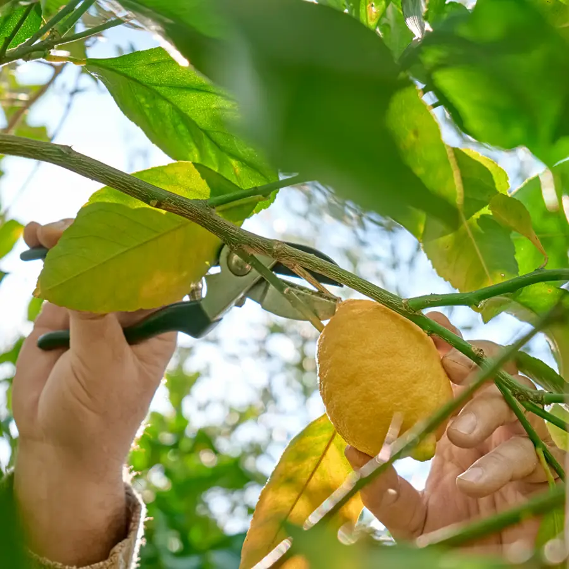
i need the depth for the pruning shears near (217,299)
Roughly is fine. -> Maybe 0.62 meters.
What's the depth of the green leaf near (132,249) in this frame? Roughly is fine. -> That's 0.52 meters.
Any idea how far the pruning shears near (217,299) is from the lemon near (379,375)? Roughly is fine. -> Close to 0.19 meters.
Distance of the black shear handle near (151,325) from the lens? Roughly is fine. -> Its depth is about 0.69 meters.
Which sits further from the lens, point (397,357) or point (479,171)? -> The more distant is point (479,171).
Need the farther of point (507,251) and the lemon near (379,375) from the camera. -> That's point (507,251).
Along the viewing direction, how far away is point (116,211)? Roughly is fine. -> It's roughly 0.51 meters from the lens.
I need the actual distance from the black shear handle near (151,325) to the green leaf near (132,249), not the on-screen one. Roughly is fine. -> Close to 0.17 meters.
